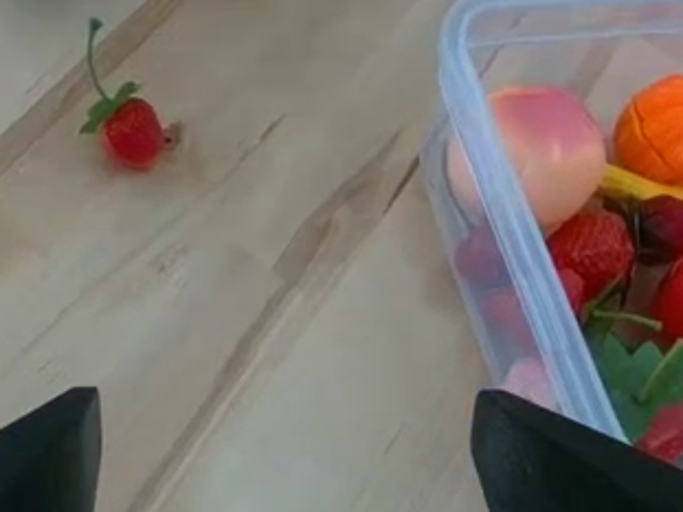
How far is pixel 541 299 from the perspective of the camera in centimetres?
21.2

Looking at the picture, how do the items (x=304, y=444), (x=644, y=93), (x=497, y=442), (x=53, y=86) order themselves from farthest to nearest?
1. (x=644, y=93)
2. (x=53, y=86)
3. (x=304, y=444)
4. (x=497, y=442)

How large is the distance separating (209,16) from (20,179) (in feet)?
0.363

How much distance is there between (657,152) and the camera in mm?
302

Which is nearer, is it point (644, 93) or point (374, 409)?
point (374, 409)

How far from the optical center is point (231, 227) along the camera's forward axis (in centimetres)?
26.4

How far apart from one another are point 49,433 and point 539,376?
190mm

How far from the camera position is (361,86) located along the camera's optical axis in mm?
312

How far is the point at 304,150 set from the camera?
11.37 inches

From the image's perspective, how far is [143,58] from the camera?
283 mm

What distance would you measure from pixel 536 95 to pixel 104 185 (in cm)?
16.1

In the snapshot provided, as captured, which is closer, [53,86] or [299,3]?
[53,86]

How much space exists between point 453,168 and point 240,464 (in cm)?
13.6

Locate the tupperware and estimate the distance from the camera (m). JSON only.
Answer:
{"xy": [659, 25], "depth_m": 0.293}

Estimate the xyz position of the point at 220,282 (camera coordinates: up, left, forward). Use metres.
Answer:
(-0.010, 0.044, 0.254)

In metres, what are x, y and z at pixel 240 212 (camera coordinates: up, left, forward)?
(0.017, 0.039, 0.268)

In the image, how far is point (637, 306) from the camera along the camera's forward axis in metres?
0.293

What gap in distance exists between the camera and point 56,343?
0.224m
